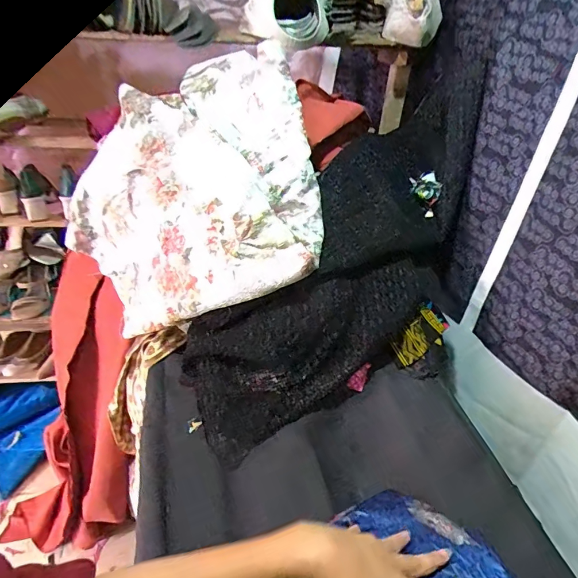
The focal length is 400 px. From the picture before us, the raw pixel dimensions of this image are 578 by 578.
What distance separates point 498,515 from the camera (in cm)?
50.8

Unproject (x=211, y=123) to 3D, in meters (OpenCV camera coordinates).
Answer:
(-0.126, -0.267, 0.644)

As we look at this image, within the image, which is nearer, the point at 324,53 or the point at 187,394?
the point at 187,394

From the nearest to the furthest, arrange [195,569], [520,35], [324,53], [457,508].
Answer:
[195,569] → [457,508] → [520,35] → [324,53]

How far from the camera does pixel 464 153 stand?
2.470ft

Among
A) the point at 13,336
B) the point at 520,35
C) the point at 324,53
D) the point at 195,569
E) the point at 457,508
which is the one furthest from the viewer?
the point at 13,336

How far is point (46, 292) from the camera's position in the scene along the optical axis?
1.126 meters

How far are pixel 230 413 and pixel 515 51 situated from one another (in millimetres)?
719

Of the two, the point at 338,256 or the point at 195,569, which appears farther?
the point at 338,256

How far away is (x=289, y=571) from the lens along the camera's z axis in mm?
310

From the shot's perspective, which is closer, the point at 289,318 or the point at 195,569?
the point at 195,569

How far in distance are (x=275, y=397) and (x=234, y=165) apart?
36.5 centimetres

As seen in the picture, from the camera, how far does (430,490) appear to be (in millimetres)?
549

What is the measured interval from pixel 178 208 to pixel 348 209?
0.926 ft

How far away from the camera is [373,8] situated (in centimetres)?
85.7

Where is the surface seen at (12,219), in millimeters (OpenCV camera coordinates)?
(-711, -180, 1027)

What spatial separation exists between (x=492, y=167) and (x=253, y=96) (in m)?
0.441

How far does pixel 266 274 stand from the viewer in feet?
1.908

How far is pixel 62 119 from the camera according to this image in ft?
3.363

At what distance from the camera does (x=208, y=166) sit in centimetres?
63.4

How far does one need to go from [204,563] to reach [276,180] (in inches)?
20.38

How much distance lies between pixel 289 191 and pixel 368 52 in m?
0.787

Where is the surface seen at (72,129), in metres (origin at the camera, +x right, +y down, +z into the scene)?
(-0.556, -0.409, 1.023)
